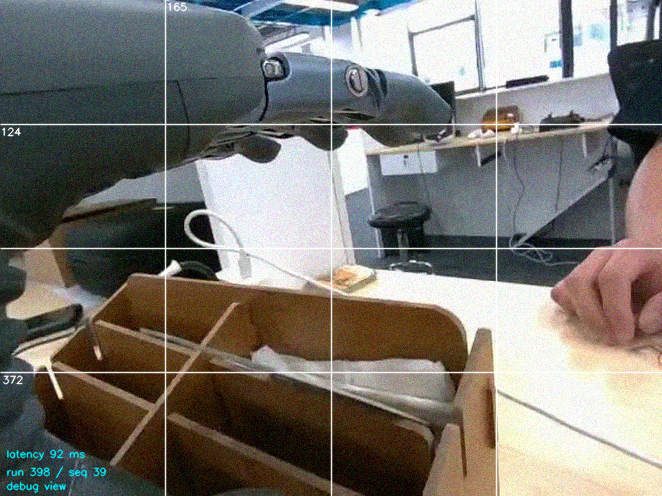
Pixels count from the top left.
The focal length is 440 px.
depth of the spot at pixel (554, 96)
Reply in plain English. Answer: It's about 195.0 cm away.
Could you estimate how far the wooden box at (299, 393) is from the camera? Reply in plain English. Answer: About 14.2 cm.
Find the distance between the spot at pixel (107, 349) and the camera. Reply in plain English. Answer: Close to 22.7 cm.
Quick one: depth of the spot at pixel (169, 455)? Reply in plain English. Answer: Roughly 15.8 cm.
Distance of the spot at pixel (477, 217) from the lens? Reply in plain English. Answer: I'd say 227.3 cm.
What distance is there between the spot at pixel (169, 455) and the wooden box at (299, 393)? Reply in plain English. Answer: About 5.8 cm apart.
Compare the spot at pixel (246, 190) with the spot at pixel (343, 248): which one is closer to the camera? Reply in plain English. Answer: The spot at pixel (246, 190) is nearer.
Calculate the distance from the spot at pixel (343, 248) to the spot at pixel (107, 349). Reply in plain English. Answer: Estimated: 36.5 cm.
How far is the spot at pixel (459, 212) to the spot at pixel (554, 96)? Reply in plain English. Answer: Estimated: 69.2 cm.
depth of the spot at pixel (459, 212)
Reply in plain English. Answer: Somewhere near 232.3 cm.
